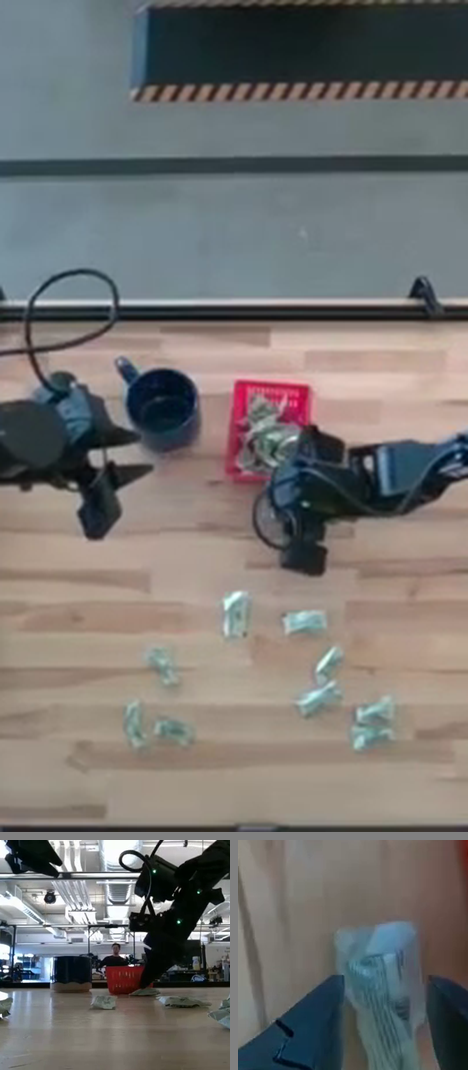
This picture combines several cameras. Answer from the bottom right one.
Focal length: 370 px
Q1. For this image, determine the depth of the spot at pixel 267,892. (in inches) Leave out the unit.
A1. 5.1

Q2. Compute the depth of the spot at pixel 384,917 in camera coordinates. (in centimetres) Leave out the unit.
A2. 13.1

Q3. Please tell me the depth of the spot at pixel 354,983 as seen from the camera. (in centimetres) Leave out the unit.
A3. 12.5

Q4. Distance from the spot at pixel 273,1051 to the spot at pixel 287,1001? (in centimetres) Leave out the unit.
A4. 6.0

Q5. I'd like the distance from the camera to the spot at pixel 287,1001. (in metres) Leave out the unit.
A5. 0.124

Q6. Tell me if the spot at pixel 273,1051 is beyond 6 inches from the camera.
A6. No.

